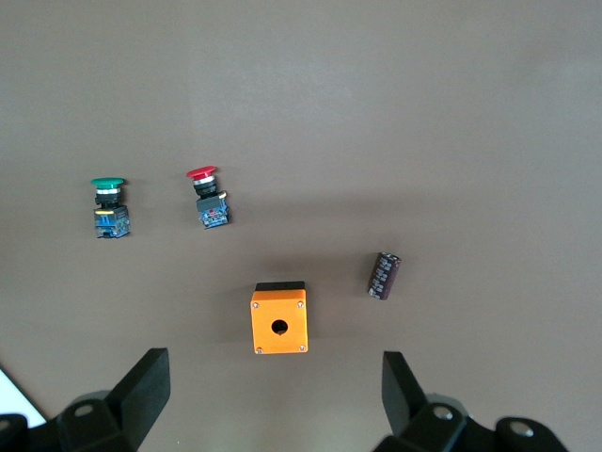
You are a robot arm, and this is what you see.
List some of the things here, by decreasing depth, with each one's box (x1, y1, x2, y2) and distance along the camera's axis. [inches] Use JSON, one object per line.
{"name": "black cylindrical capacitor", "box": [368, 252, 402, 300], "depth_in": 19.9}
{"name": "orange box", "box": [250, 282, 309, 354], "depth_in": 18.8}

